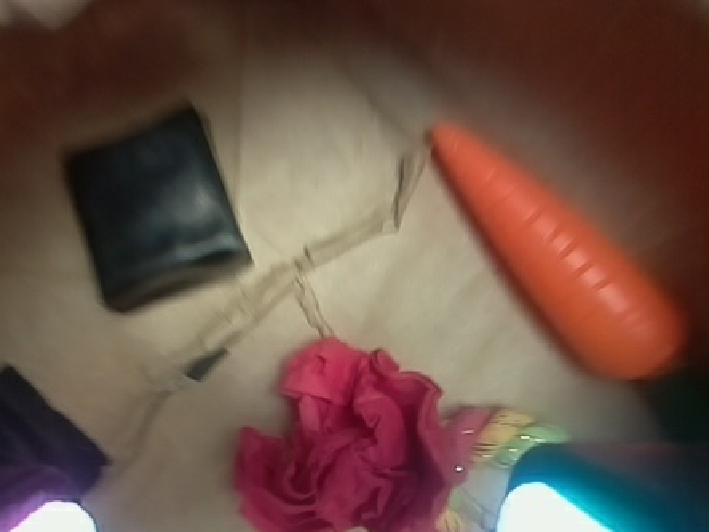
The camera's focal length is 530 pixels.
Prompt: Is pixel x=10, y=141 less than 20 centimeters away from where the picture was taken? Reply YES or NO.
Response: YES

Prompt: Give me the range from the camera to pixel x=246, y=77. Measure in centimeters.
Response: 17.4 centimeters from the camera.

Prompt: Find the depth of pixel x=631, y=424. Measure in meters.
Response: I'd estimate 0.171 meters.

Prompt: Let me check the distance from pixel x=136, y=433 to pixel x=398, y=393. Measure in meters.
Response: Around 0.082 meters, point to point.

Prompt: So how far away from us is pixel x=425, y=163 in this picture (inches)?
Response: 7.0 inches, roughly.

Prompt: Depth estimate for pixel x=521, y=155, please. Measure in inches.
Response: I'd estimate 6.7 inches.

